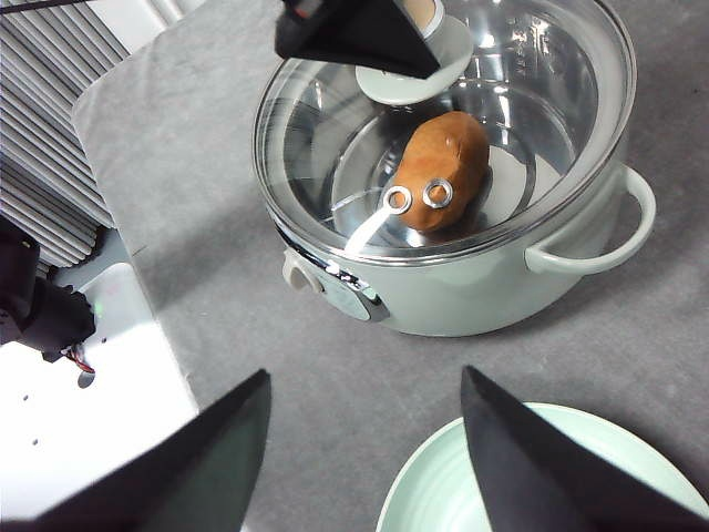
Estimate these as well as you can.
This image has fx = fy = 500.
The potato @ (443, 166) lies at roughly 13.1 inches from the camera.
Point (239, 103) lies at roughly 23.2 inches from the camera.
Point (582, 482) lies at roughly 3.0 inches from the camera.
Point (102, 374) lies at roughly 18.5 inches from the camera.
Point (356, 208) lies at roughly 16.6 inches from the camera.
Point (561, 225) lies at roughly 10.5 inches from the camera.
